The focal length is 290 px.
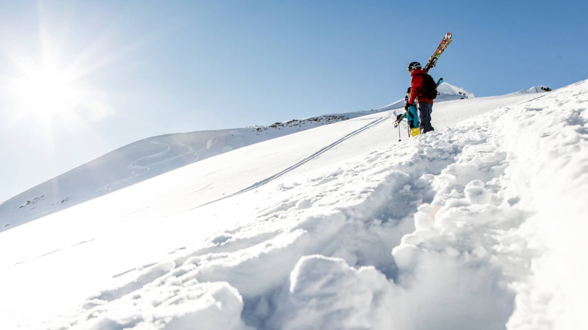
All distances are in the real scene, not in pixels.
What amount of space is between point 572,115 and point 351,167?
2.29 meters

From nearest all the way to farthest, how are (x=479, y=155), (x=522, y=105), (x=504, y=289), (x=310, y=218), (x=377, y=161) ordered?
1. (x=504, y=289)
2. (x=310, y=218)
3. (x=479, y=155)
4. (x=377, y=161)
5. (x=522, y=105)

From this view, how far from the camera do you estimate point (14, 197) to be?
67.5ft

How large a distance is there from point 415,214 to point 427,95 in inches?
197

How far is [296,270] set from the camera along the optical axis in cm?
166

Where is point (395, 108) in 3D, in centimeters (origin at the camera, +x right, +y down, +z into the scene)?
(1270, -713, 3747)

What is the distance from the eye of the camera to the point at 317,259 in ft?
5.53

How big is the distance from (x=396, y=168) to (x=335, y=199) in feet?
3.17

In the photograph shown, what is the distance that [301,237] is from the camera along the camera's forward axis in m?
2.01

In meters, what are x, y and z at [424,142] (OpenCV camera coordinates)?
(1.88, -0.32, 4.31)

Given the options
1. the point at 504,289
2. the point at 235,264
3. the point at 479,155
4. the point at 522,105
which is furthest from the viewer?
the point at 522,105

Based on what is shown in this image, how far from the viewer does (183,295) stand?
1.59 metres

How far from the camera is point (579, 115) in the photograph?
2732 millimetres

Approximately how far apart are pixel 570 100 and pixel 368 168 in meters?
2.55

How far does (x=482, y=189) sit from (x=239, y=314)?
1.95 meters

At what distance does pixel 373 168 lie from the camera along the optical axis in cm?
367

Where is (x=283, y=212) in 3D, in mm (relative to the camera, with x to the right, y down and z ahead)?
(-99, 450, 2765)

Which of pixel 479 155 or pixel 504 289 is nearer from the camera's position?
pixel 504 289

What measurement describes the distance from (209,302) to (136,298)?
1.84ft

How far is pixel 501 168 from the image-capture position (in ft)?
8.37

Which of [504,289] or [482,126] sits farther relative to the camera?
[482,126]

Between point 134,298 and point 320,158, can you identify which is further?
point 320,158

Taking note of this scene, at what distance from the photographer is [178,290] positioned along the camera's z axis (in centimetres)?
167
